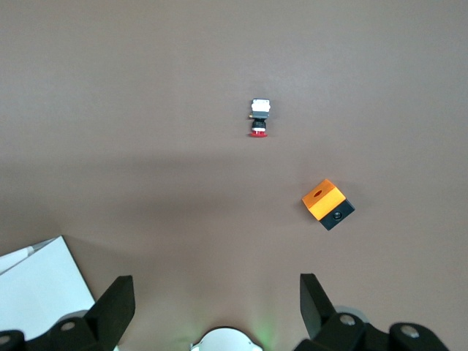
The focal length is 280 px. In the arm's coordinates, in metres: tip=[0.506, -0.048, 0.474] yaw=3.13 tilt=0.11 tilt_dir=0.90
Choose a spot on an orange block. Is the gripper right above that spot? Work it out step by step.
Orange block: pixel (327, 203)
Going straight down, the gripper lands at: (243, 159)
Error right in the image ~ 0.170 m
Error up in the image ~ -0.080 m
Image right, in the arm's axes = (cos(yaw), sin(yaw)) = (cos(3.13), sin(3.13)) = (-1.000, 0.012)
Image up, in the arm's axes = (-sin(yaw), cos(yaw)) = (-0.012, -1.000)
Move = error right * image right + error up * image up = 0.170 * (-1.000, 0.012) + (-0.080) * (-0.012, -1.000) = (-0.169, 0.082) m
New position = tip + move = (0.506, -0.048) + (-0.169, 0.082) = (0.337, 0.034) m
Distance to move = sqrt((-0.169)**2 + 0.082**2) = 0.188 m
Lined up (within 0.02 m)? 0.188 >= 0.02, so no
